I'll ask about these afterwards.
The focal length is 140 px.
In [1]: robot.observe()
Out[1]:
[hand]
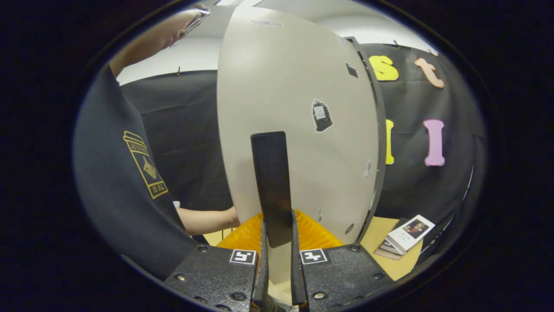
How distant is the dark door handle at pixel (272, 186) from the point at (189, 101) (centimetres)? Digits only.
73.6
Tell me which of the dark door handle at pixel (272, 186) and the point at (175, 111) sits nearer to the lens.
dark door handle at pixel (272, 186)
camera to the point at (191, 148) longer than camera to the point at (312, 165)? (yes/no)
Yes.
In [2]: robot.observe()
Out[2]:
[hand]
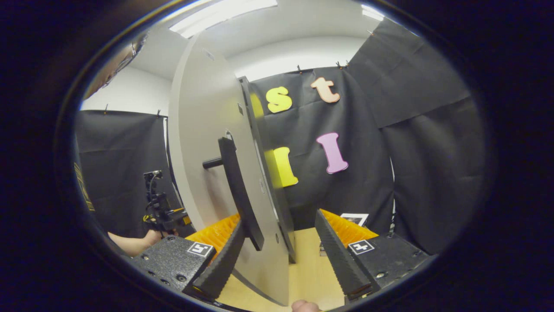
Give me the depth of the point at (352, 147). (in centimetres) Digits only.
73.8
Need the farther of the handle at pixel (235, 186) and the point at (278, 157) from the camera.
point at (278, 157)
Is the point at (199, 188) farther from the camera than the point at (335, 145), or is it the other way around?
point at (335, 145)
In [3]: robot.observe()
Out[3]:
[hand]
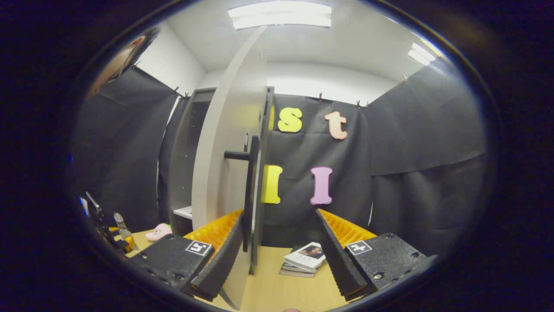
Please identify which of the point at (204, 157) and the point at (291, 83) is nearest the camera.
point at (204, 157)
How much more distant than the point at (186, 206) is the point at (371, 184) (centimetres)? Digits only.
27.3
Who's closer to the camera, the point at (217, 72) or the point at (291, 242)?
point at (291, 242)
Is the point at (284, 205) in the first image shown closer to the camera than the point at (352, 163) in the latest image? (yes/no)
Yes.
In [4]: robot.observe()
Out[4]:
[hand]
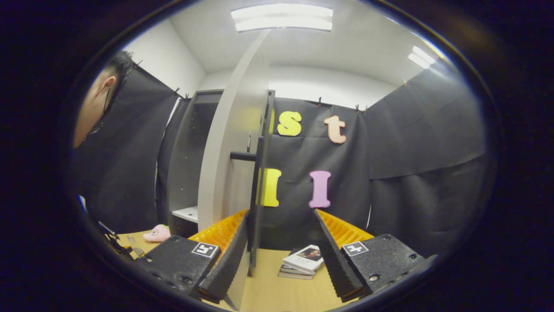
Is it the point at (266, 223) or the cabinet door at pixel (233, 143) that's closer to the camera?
cabinet door at pixel (233, 143)
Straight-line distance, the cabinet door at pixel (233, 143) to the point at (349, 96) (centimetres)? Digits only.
168.7
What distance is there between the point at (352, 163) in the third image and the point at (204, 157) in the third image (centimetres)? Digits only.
89.6
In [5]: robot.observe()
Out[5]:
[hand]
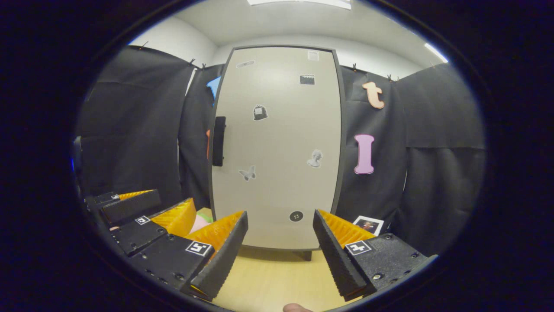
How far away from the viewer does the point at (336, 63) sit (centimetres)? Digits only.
28.5
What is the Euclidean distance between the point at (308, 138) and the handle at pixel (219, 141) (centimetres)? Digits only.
22.4
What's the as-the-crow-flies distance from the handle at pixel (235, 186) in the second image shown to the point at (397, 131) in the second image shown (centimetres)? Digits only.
86.3
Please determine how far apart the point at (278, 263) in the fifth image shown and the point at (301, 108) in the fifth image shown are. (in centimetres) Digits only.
56.3
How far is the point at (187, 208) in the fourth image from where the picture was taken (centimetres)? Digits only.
48.9
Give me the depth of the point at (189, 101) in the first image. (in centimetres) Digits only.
55.4
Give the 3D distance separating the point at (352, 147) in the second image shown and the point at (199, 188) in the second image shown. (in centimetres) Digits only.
81.2
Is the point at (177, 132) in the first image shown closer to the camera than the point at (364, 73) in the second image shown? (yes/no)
Yes.
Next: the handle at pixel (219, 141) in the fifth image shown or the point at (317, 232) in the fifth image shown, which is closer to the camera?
point at (317, 232) in the fifth image shown
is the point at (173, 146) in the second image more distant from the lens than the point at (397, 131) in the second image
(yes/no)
No.
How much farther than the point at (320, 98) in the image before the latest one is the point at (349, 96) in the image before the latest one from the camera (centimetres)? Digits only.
28.6
